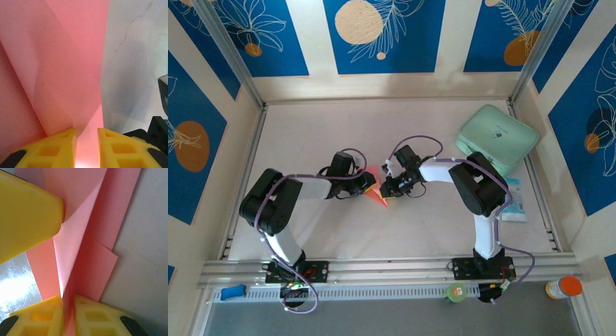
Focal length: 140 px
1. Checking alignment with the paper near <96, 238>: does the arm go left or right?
right
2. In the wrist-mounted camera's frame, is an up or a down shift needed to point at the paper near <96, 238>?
up
